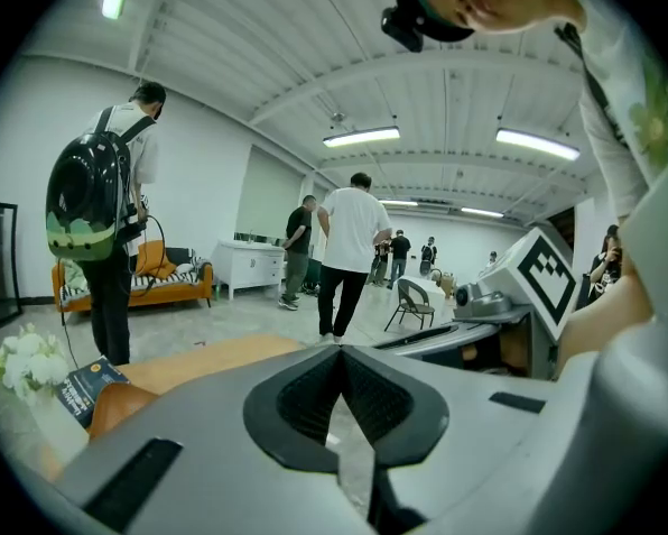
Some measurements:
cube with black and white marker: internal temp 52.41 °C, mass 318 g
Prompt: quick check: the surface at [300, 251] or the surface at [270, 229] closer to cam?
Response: the surface at [300, 251]

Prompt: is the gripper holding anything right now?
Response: No, nothing that can be seen

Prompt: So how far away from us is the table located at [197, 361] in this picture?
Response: approximately 49 cm

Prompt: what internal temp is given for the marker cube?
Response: 52.41 °C

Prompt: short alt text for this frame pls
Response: Wide-angle gripper camera view of people in a bright indoor workspace.

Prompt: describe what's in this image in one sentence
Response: A fisheye view over a gripper in a large white-walled room, with several people standing around, an orange sofa, a white cabinet and a folding chair.

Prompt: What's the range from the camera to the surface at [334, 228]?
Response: approximately 142 cm

